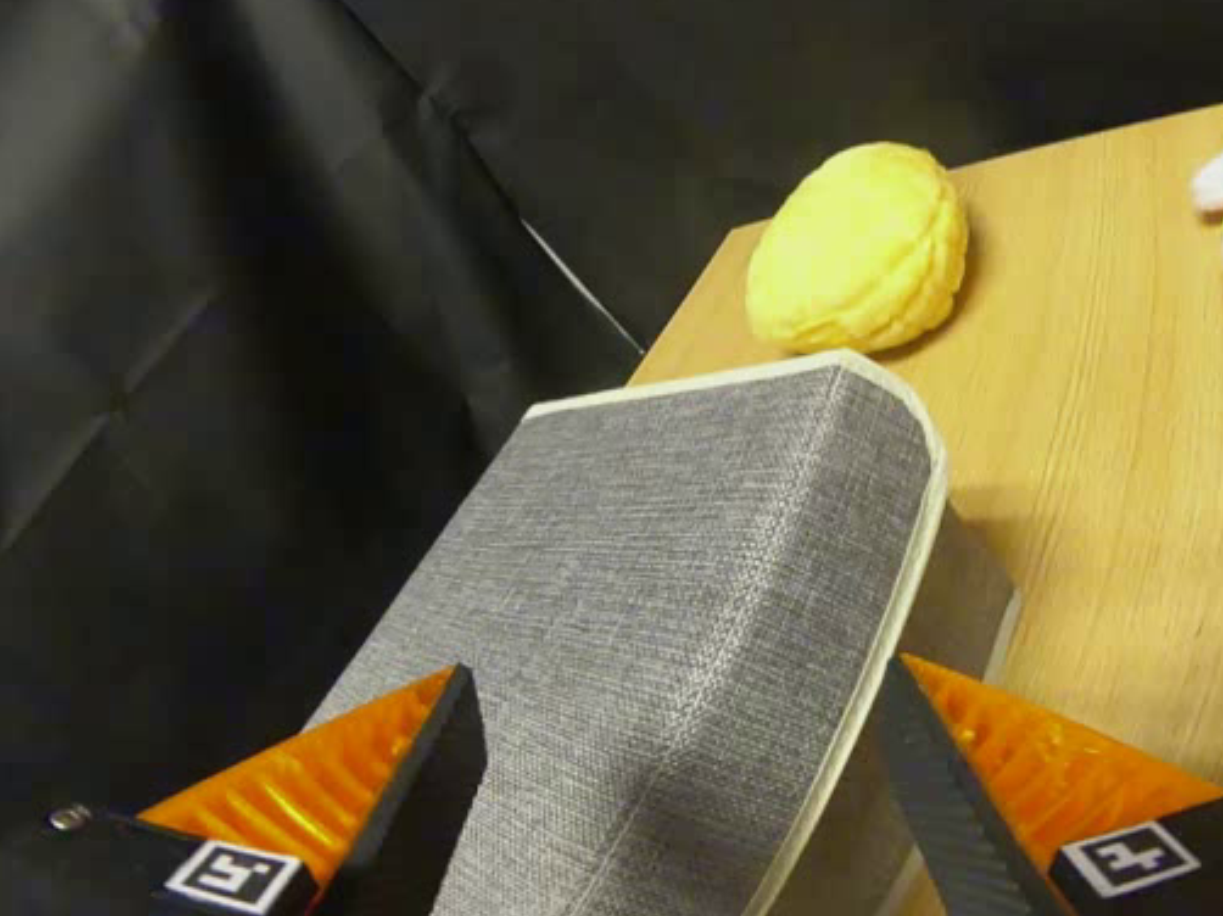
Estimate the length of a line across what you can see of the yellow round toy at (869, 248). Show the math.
Physical size ≈ 14.5 cm
Opposite edges: (751, 248), (968, 248)
Size in pixels = 968 − 751 = 217 px
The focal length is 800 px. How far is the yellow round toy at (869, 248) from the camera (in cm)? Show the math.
Distance from the camera = focal length × physical size ÷ size in pixels = 800 × 14.5 ÷ 217 = 53.5 cm
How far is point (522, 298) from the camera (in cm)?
99.4
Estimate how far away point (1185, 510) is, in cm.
30.1
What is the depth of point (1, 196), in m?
0.658
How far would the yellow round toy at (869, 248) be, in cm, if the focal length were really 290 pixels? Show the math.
Distance from the camera = focal length × physical size ÷ size in pixels = 290 × 14.5 ÷ 217 = 19.4 cm
